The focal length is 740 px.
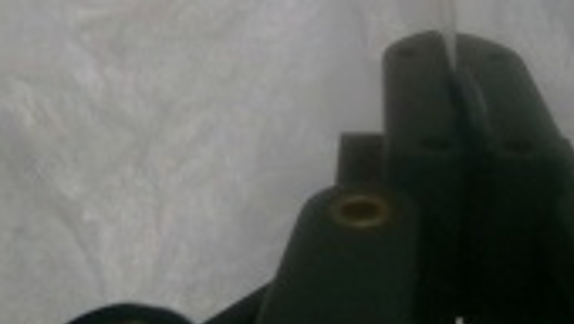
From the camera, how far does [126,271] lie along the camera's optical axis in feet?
0.44

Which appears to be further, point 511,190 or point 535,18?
point 535,18

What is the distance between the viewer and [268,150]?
0.14 meters

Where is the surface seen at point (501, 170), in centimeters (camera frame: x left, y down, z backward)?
(-2.3, 0.1, -7.6)

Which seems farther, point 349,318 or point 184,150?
point 184,150

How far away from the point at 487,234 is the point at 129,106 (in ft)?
0.30

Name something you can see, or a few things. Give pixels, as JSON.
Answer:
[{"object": "clear plastic bag", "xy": [8, 89]}]

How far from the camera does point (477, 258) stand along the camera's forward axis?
0.08 meters

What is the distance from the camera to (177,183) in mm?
141

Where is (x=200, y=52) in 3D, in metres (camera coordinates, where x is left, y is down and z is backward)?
(0.017, -0.023, -0.155)

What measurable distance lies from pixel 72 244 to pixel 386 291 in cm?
8.9

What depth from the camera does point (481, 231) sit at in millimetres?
79

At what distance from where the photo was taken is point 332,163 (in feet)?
0.45

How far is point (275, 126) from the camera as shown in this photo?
0.14 meters

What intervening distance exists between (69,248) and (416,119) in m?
0.08

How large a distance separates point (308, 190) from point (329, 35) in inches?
1.39

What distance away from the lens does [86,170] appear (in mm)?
146
